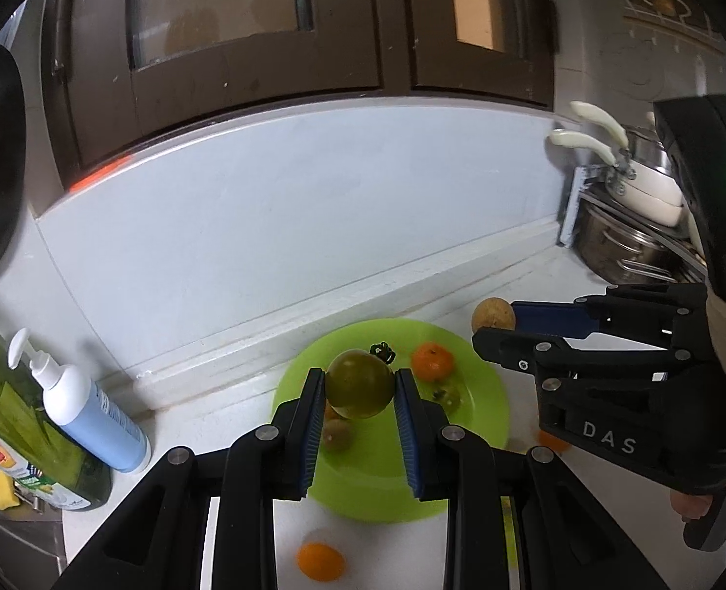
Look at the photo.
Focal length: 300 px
### Work out how far the spot at column 253, row 385 is from the camera's viewpoint.
11.9 inches

### need distance the spot at column 516, row 362 to the spot at column 450, row 59
15.1 inches

### Could you estimate how far the spot at column 375, row 336 is from the camera?
12.9 inches

### How much distance lies between the spot at column 253, row 385 and the spot at column 442, row 246, point to point?
11.1 inches

